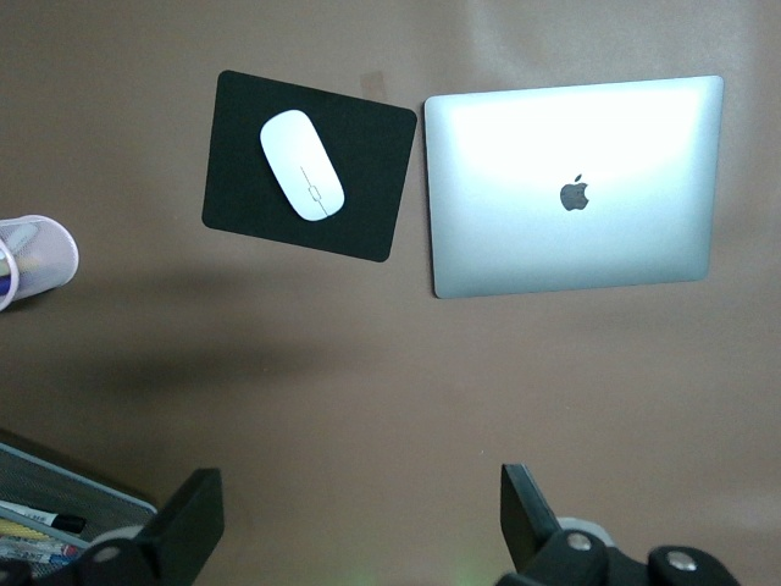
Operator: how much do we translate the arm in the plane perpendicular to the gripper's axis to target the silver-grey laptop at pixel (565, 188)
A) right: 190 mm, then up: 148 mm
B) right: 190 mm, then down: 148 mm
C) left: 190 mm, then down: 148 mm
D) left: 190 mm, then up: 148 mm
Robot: A
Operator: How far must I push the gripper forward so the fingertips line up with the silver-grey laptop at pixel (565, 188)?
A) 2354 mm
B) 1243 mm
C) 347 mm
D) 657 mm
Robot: C
